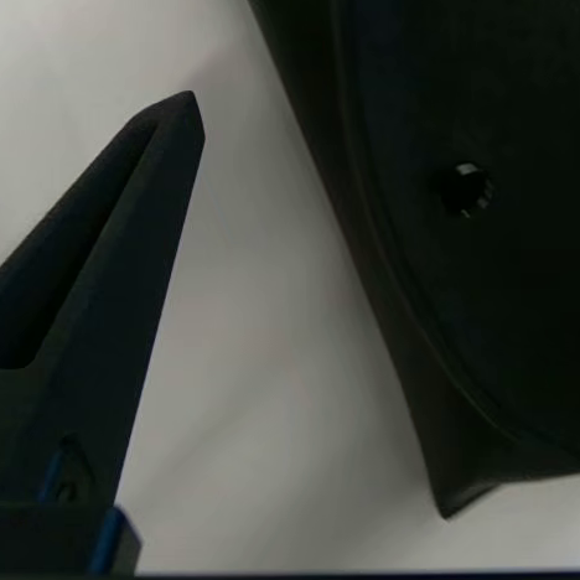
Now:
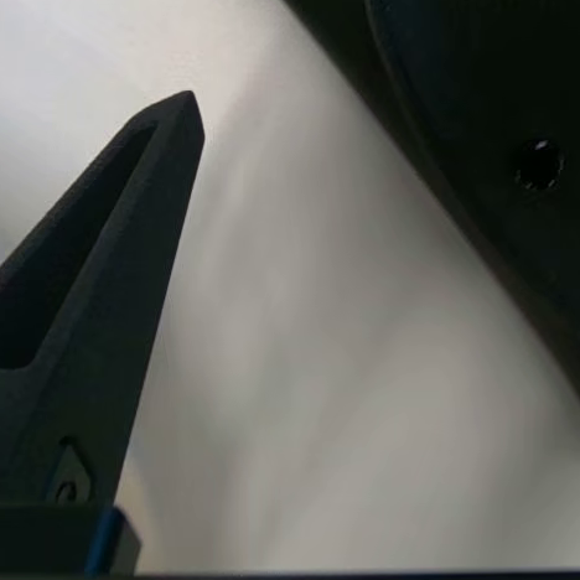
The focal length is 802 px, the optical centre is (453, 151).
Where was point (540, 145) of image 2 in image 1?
[467, 169]
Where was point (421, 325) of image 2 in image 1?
[265, 330]
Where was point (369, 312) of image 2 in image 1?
[210, 304]
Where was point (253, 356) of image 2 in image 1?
hidden
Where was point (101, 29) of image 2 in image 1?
out of view
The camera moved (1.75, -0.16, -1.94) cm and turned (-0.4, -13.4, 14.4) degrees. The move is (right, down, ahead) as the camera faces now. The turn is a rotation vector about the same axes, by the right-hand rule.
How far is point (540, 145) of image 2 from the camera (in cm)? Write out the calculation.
In image 1: (467, 169)
Lens distortion: small
Corrected for the turn = (467, 169) rotated by (0.4, 13.4, -14.4) degrees = (660, 136)
Disparity in x = 660 - 540 = 120 px
Pixels from centre = 660 - 453 = 207 px
Depth = (focal length × move right - pixels from centre × move ahead) / disparity = (802 × 1.75 - 207 × (-1.94)) / 120 = (1403.5 - (-401.58)) / 120 = 1805.08 / 120 = 15.0 cm
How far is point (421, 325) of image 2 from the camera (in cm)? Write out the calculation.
In image 1: (265, 330)
Lens distortion: small
Corrected for the turn = (265, 330) rotated by (0.4, 13.4, -14.4) degrees = (502, 338)
Disparity in x = 502 - 421 = 81 px
Pixels from centre = 502 - 453 = 49 px
Depth = (focal length × move right - pixels from centre × move ahead) / disparity = (802 × 1.75 - 49 × (-1.94)) / 81 = (1403.5 - (-95.06)) / 81 = 1498.56 / 81 = 18.5 cm
